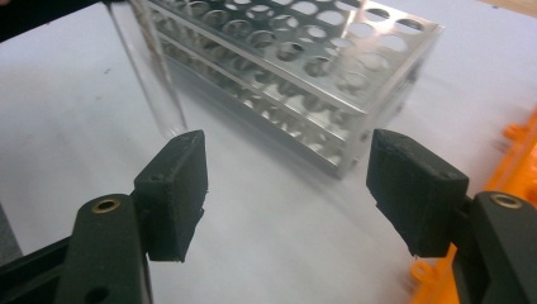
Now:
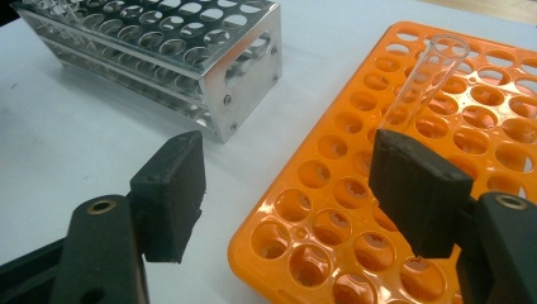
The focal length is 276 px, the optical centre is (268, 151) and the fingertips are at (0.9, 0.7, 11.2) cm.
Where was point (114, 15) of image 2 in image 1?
[239, 15]
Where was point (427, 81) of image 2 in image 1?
out of view
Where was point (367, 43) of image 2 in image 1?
[510, 77]
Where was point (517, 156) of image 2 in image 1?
out of view
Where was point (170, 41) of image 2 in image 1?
[314, 58]
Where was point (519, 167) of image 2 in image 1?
out of view
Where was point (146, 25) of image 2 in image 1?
[280, 33]
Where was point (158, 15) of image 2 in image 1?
[293, 23]
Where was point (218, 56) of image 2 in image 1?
[381, 89]
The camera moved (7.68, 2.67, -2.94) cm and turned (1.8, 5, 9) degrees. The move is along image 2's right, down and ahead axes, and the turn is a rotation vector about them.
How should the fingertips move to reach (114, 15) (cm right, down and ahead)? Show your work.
Match in image 1: (239, 15)
Lens distortion: small
Without the rotation = (239, 15) rotated by (-1.8, -5, -9) degrees = (195, 32)
Disparity in x = 195 − 114 = 81 px
Pixels from centre = 195 − 268 = -73 px
Depth = (focal length × move right − pixels from centre × move ahead) / disparity = (276 × 7.68 − (-73) × (-2.94)) / 81 = (2119.68 − 214.62) / 81 = 1905.06 / 81 = 23.5 cm
Right of the camera = (x − centre x) × depth / focal length = (114 − 268) × 23.5 / 276 = -13.1 cm
Down from the camera = (y − centre y) × depth / focal length = (15 − 151) × 23.5 / 276 = -11.6 cm
Offset = (right, down, depth) − fingertips = (-13.1, -11.6, 23.5) − (0.9, 0.7, 11.2) = (-14.0, -12.3, 12.3) cm
Between the fingers? no
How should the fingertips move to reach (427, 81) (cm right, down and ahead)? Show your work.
Match in image 1: out of view, so can't triangulate
Depth ≈ 12.5 cm
Right of the camera = (x − centre x) × depth / focal length = (427 − 268) × 12.5 / 276 = 7.2 cm
Down from the camera = (y − centre y) × depth / focal length = (81 − 151) × 12.5 / 276 = -3.2 cm
Offset = (right, down, depth) − fingertips = (7.2, -3.2, 12.5) − (0.9, 0.7, 11.2) = (6.3, -3.9, 1.3) cm
Between the fingers? no
